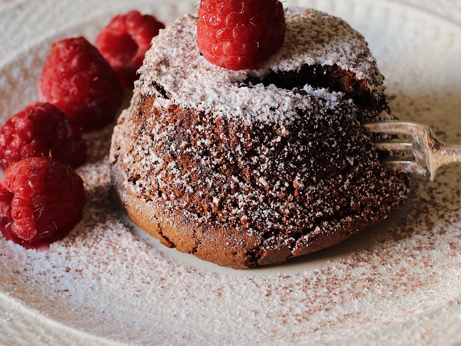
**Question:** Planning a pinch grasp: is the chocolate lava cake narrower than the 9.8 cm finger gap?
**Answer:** yes

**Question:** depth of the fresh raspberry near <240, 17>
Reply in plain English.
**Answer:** In this image, the depth of the fresh raspberry near <240, 17> is roughly 29.1 cm.

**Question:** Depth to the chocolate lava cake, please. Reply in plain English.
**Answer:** The camera's distance to the chocolate lava cake comes out to 29.8 cm.

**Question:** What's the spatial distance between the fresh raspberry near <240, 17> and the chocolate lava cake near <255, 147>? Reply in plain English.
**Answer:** From the fresh raspberry near <240, 17> to the chocolate lava cake near <255, 147> it is 3.0 cm.

